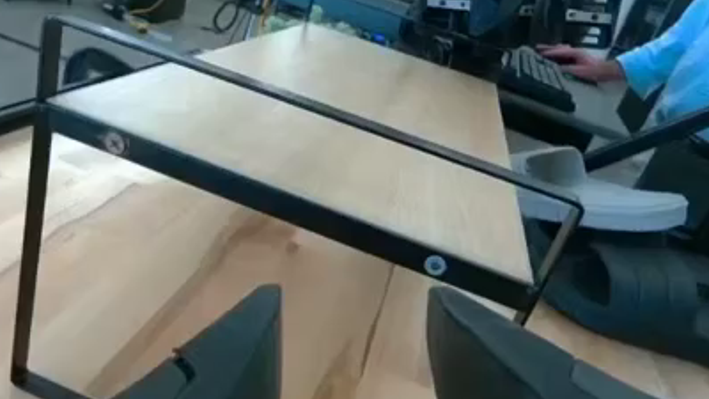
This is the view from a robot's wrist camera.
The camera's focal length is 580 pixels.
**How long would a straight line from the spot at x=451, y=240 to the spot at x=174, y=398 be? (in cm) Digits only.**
13.6

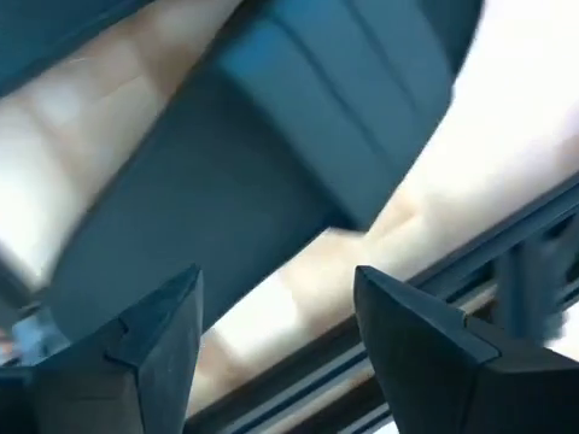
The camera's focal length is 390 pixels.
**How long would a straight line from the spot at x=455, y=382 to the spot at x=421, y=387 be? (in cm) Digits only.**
1.1

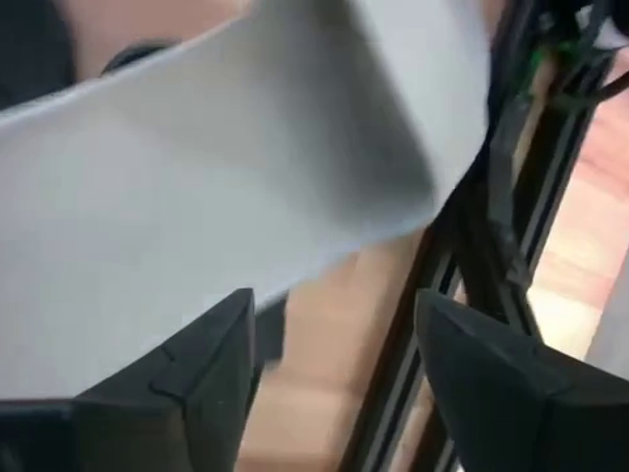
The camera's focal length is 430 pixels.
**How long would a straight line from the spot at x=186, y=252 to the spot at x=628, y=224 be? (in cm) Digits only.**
32.1

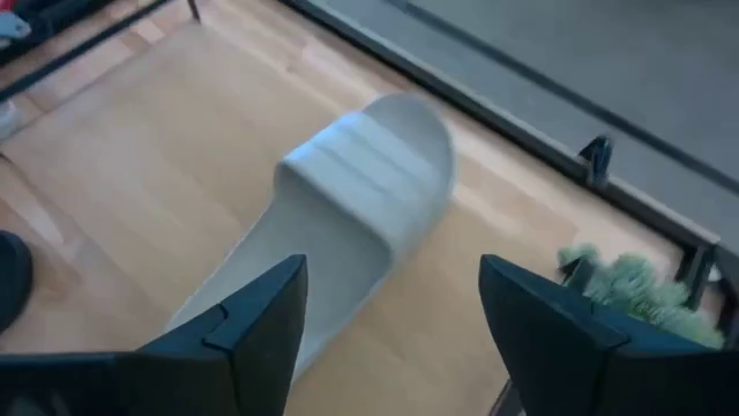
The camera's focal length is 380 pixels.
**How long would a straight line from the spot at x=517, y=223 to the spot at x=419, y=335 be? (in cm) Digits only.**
20.5

